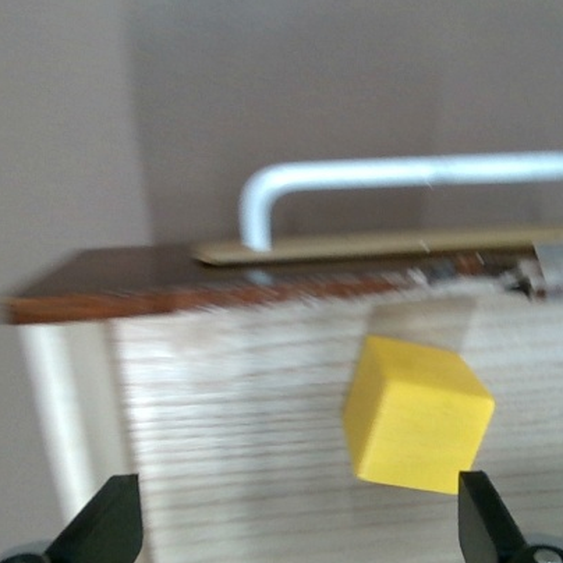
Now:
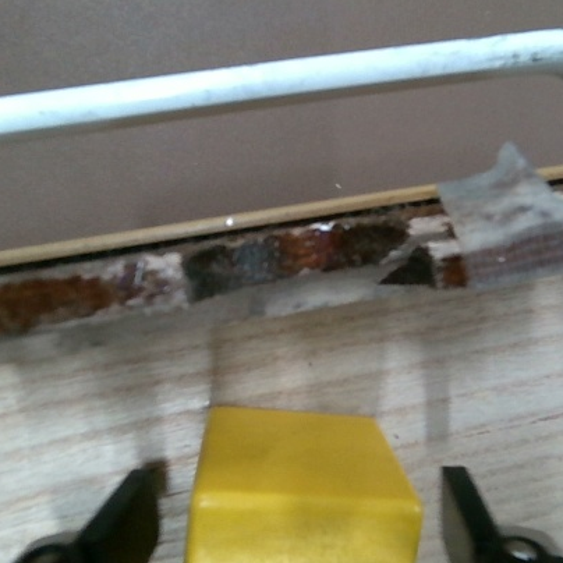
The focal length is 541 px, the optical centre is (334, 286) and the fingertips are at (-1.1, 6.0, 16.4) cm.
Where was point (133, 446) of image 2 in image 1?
[316, 352]
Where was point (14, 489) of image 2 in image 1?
[246, 368]
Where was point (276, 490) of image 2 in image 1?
[426, 384]
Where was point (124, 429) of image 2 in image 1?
[313, 343]
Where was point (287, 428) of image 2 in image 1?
[416, 352]
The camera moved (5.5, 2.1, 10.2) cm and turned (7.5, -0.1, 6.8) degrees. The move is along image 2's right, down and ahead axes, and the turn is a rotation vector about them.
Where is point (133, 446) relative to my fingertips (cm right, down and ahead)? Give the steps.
In image 1: (316, 352)
Lens distortion: small
Corrected for the turn = (316, 352) rotated by (-7.5, 0.1, -6.8) degrees = (329, 427)
Disparity in x = 329 - 133 = 196 px
Pixels from centre = 329 - 334 = -5 px
Depth = (focal length * move right - pixels from centre * move ahead) / disparity = (541 * 5.5 - (-5) * 10.2) / 196 = (2975.5 - (-51)) / 196 = 3026.5 / 196 = 15.4 cm
Right of the camera = (x - centre x) * depth / focal length = (133 - 334) * 15.4 / 541 = -5.7 cm
Down from the camera = (y - centre y) * depth / focal length = (446 - 286) * 15.4 / 541 = 4.6 cm
From the fingertips = (right, down, depth) - fingertips = (-5.7, 4.6, 15.4) - (-1.1, 6.0, 16.4) = (-4.6, -1.4, -1.0) cm
Would closing now pinch that exact spot? maybe
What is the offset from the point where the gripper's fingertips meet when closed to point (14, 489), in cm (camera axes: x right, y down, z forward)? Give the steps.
In image 1: (246, 368)
Lens distortion: small
Corrected for the turn = (246, 368) rotated by (-7.5, 0.1, -6.8) degrees = (259, 452)
Disparity in x = 259 - 14 = 245 px
Pixels from centre = 259 - 334 = -75 px
Depth = (focal length * move right - pixels from centre * move ahead) / disparity = (541 * 5.5 - (-75) * 10.2) / 245 = (2975.5 - (-765)) / 245 = 3740.5 / 245 = 15.3 cm
Right of the camera ≈ -9.2 cm
Down from the camera ≈ 5.8 cm
From the fingertips = (right, down, depth) - fingertips = (-9.2, 5.8, 15.3) - (-1.1, 6.0, 16.4) = (-8.1, -0.2, -1.1) cm
Would closing now pinch that exact spot? no
